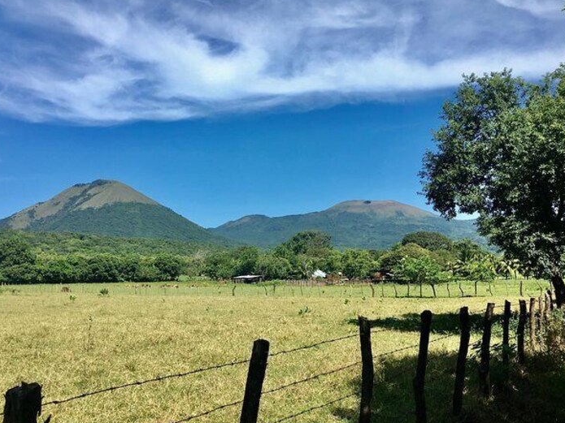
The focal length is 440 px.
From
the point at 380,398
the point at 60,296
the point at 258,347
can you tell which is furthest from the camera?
the point at 60,296

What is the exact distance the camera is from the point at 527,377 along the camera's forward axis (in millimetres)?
11595

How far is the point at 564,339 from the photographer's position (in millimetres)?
15747

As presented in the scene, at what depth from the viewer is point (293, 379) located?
1370 centimetres

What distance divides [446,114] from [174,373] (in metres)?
23.4

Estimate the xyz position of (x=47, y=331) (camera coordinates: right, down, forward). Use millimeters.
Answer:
(-13482, 6905, 24888)

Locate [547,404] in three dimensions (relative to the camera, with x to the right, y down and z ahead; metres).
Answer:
(5.97, 4.36, 9.96)

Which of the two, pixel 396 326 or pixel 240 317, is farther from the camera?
pixel 240 317

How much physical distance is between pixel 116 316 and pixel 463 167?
90.4 ft

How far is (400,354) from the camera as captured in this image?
1682cm

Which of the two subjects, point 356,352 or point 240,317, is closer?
point 356,352

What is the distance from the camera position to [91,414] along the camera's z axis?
1088 cm

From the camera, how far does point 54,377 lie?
47.6 feet

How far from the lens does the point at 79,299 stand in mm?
56734

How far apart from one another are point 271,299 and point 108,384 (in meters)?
43.8

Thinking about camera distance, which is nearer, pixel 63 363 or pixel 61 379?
pixel 61 379

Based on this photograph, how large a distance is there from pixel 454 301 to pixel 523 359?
133ft

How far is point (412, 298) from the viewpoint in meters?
58.6

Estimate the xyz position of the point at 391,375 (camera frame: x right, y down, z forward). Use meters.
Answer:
(3.39, 5.11, 13.67)

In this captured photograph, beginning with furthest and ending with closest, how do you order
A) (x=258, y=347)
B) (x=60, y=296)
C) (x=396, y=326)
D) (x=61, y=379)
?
(x=60, y=296), (x=396, y=326), (x=61, y=379), (x=258, y=347)

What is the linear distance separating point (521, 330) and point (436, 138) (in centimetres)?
1904

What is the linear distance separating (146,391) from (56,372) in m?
4.40

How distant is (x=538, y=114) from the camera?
21.2 meters
